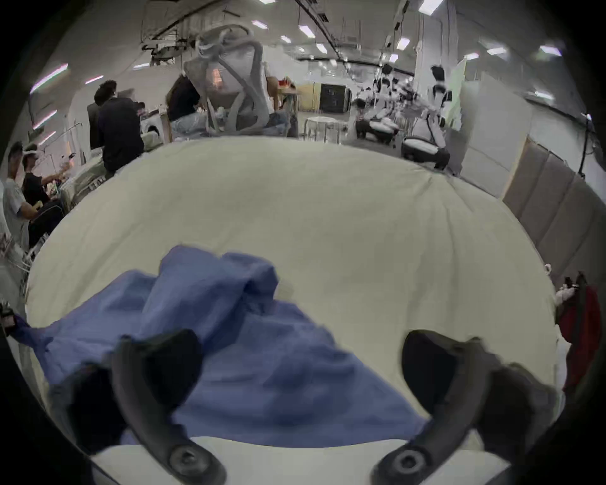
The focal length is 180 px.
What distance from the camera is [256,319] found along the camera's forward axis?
15.1cm

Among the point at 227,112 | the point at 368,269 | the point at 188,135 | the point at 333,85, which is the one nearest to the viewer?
the point at 368,269

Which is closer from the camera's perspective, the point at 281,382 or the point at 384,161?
the point at 281,382

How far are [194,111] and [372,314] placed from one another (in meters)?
1.73

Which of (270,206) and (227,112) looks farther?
(227,112)

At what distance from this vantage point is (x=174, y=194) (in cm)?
33.2

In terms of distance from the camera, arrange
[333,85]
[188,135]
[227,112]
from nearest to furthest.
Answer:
[227,112] → [188,135] → [333,85]

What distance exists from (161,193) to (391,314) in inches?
20.19

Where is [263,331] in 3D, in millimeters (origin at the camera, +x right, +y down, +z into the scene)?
(-35, 79, 144)

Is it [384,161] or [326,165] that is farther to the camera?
[384,161]

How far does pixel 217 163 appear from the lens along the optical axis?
448 millimetres

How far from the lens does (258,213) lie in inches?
11.10

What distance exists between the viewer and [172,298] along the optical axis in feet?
0.41

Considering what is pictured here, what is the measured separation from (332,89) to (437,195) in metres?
6.77

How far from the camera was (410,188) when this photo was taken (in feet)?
1.23

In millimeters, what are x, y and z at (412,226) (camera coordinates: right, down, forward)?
(189, -29, 272)

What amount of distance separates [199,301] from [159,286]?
1.90 inches

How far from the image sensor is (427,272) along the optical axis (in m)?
0.21

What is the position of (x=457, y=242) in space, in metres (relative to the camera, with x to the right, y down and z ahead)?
(0.281, 0.000, 0.247)

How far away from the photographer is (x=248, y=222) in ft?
0.87

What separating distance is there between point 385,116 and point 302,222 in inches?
137.96

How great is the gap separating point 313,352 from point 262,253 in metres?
0.14

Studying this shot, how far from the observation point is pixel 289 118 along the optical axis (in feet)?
3.59
